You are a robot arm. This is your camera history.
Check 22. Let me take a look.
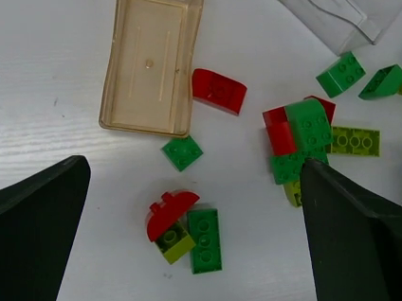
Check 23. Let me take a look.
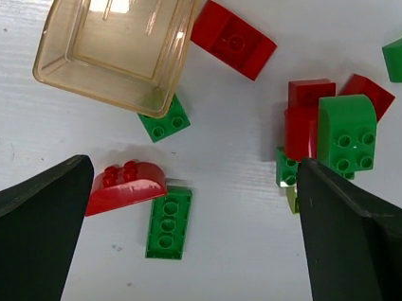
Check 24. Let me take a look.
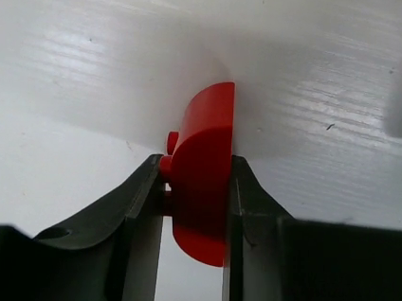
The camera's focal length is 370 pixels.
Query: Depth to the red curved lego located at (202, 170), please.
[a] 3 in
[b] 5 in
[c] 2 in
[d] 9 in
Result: [b] 5 in
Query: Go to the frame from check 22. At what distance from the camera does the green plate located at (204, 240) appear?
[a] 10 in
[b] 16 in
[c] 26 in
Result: [b] 16 in
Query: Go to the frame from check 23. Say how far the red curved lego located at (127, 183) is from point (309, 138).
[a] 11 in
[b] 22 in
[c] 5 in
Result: [c] 5 in
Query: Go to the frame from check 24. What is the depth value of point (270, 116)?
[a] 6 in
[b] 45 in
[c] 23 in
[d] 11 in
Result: [a] 6 in
